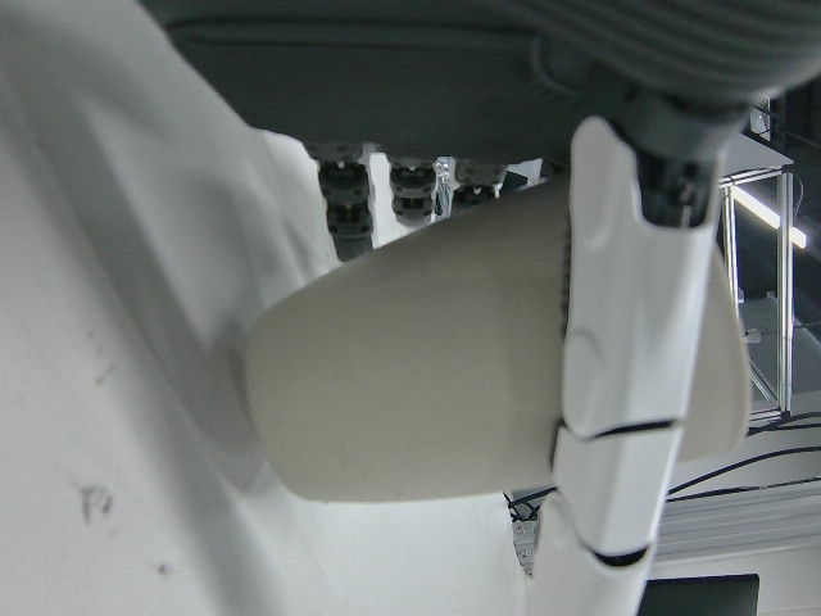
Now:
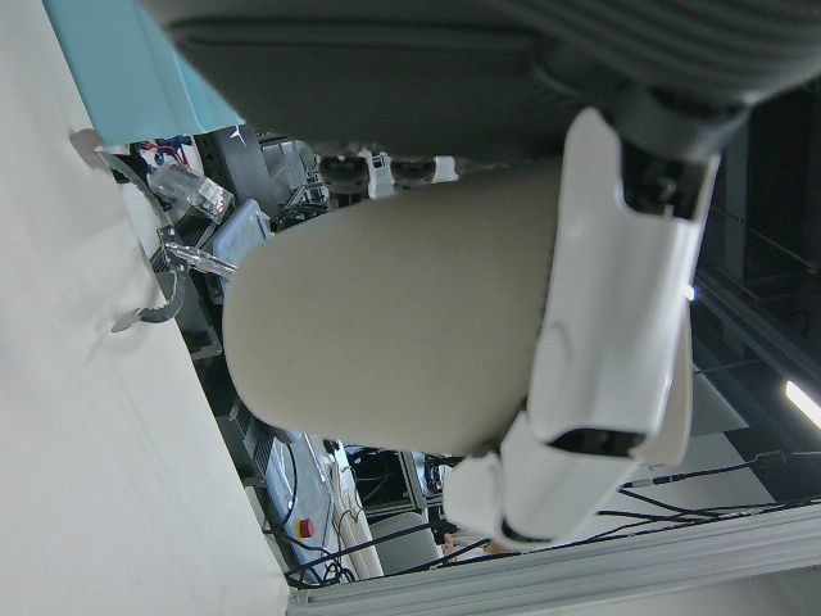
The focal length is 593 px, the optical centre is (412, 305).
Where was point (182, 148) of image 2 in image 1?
hidden
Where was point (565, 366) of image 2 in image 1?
moved
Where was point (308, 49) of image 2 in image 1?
on the gripper
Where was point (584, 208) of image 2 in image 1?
moved
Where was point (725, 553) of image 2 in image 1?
out of view
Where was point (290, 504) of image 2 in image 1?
hidden
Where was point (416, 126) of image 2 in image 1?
on the gripper
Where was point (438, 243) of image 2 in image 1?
moved
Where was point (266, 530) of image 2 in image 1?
hidden
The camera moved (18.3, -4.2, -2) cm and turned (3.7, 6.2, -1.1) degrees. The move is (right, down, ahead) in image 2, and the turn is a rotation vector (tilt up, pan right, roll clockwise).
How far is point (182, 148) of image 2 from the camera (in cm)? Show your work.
Same point in image 1: hidden, so can't triangulate
Estimated depth ≈ 85.8 cm
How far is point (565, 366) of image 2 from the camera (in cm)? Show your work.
Same point in image 1: it moved, so can't triangulate
Estimated depth ≈ 8.3 cm
